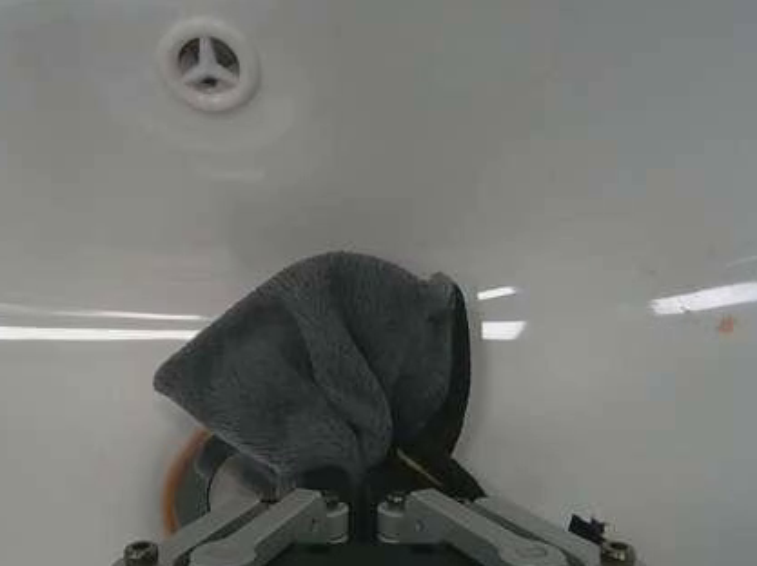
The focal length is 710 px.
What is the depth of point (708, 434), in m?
0.20
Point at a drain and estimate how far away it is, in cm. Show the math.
Pixel: (207, 60)
Opposite edges: (172, 29), (244, 100)
Apparent size = √((244 - 172)² + (100 - 29)²) = 101 px
Real size ≈ 2.6 cm
Distance = focal length · real size / apparent size = 710 · 2.6 / 101 = 18.3 cm
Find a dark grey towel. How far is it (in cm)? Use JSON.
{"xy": [324, 369], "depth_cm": 18.1}
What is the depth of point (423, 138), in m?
0.20
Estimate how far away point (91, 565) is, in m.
0.23
